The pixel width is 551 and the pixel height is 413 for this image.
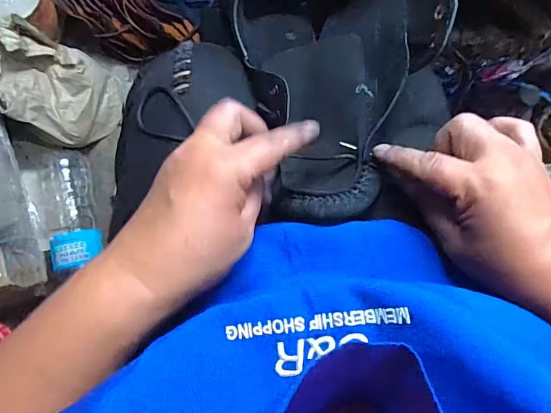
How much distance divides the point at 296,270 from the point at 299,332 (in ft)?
0.310

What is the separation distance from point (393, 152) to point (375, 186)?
0.027m

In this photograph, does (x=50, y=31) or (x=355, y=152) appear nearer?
(x=355, y=152)

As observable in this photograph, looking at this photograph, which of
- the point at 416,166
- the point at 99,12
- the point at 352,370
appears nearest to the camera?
the point at 352,370

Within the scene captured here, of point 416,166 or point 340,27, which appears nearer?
point 416,166

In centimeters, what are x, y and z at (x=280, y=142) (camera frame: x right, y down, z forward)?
(0.3, -3.8, 26.5)

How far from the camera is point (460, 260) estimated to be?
0.911ft

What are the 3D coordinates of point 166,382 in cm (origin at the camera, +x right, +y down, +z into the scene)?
(-4.4, 7.1, 18.1)

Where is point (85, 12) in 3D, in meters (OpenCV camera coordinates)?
(-0.305, -0.314, 0.714)

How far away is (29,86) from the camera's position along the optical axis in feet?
2.100

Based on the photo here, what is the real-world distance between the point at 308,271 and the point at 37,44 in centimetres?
56.6

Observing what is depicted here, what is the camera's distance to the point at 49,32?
67.3 centimetres

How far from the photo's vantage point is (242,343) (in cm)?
20.5

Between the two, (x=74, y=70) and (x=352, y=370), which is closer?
(x=352, y=370)

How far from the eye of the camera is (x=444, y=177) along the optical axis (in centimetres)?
26.4

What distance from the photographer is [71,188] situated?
2.317 feet

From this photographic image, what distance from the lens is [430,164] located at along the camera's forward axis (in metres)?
0.273

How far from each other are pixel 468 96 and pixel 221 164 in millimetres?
585

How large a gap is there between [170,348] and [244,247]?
0.265ft

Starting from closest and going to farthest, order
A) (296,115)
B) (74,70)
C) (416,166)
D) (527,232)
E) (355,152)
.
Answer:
1. (527,232)
2. (416,166)
3. (355,152)
4. (296,115)
5. (74,70)

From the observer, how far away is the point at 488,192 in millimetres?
245

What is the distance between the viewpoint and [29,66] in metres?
0.650

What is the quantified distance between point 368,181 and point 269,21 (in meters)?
0.180
